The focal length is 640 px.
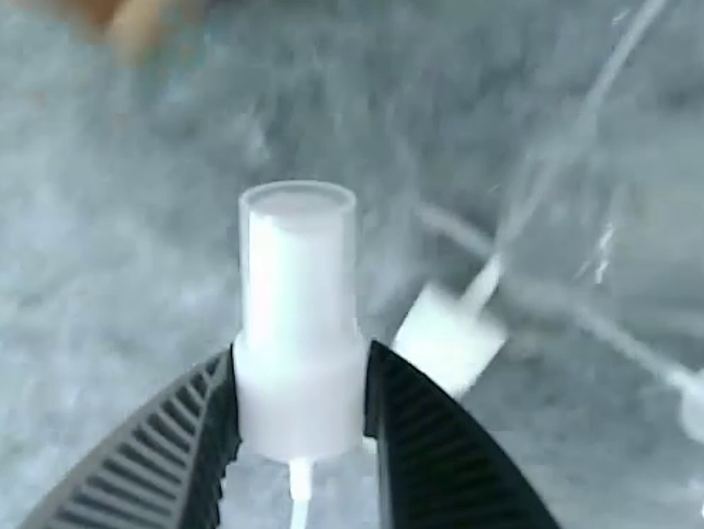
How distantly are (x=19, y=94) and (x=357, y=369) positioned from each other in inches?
3.61

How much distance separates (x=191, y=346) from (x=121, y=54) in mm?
71

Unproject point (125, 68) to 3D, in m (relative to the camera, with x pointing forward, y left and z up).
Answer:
(0.134, 0.047, 0.040)

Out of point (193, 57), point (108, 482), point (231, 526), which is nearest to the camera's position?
point (108, 482)

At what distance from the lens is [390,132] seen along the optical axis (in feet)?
0.462

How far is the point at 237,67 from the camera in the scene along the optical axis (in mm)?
134

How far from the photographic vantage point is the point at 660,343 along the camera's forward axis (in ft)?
0.551

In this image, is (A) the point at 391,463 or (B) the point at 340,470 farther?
(B) the point at 340,470

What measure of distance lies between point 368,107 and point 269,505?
0.390 ft

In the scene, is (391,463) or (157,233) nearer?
(391,463)

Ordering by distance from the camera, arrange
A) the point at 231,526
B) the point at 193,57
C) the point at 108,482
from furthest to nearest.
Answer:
the point at 231,526
the point at 193,57
the point at 108,482

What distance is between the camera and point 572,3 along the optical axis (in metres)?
0.132

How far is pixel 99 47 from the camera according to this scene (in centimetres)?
13.2

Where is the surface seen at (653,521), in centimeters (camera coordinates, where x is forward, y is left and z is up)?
(19.3, -9.0, -7.7)

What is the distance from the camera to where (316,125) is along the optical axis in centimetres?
14.0

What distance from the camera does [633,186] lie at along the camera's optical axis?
0.488 ft

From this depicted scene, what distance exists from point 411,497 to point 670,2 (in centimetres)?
10.9

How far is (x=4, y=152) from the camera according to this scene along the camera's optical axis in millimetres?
140

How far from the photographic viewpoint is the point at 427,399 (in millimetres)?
113

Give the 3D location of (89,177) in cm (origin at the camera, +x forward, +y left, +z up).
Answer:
(14.3, 5.9, 1.9)

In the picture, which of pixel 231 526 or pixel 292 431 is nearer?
pixel 292 431
